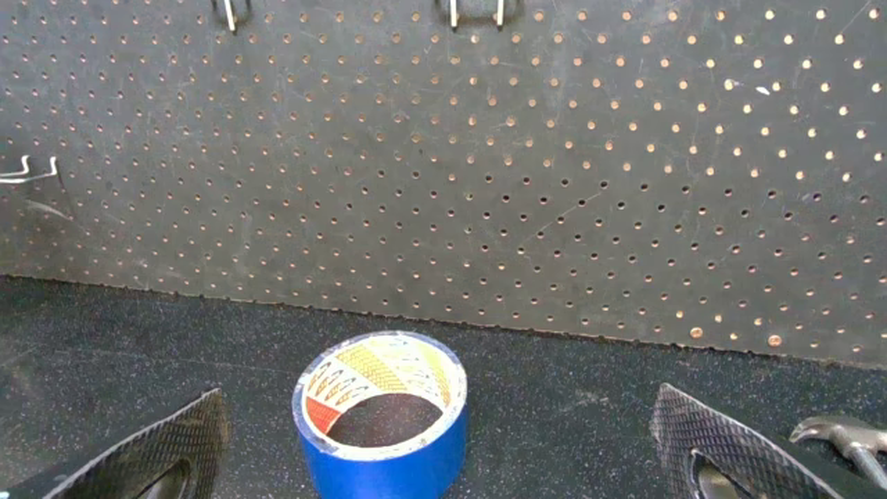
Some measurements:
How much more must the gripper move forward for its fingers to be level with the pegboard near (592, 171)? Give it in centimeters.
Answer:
21.5 cm
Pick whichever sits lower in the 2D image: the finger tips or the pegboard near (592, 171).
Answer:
The finger tips
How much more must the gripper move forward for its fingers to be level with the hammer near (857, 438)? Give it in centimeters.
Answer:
10.3 cm
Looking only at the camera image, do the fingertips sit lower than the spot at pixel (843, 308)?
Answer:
Yes
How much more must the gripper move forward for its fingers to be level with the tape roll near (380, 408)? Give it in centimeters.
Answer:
13.4 cm
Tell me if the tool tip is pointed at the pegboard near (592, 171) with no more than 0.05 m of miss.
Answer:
No
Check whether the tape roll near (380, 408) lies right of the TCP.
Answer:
No
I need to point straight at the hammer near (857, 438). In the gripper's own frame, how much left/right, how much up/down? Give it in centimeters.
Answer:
Right 22.8 cm, down 13.5 cm
